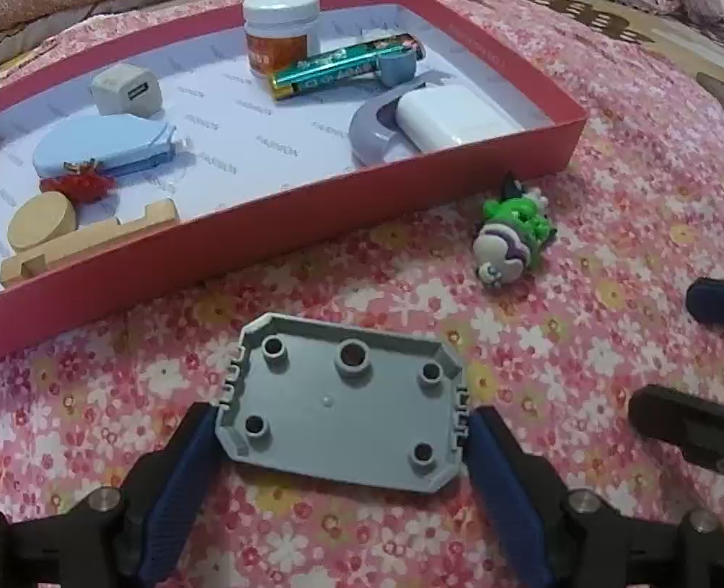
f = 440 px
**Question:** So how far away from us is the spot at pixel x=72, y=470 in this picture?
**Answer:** 4.1 inches.

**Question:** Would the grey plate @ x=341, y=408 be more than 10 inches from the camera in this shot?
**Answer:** No.

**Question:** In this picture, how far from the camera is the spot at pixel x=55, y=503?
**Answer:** 3.9 inches.

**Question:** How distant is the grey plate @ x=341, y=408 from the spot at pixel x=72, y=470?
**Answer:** 3.4 inches.

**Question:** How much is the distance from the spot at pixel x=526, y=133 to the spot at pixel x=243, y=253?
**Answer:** 4.3 inches.

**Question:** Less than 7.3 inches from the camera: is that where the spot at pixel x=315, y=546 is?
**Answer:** Yes.

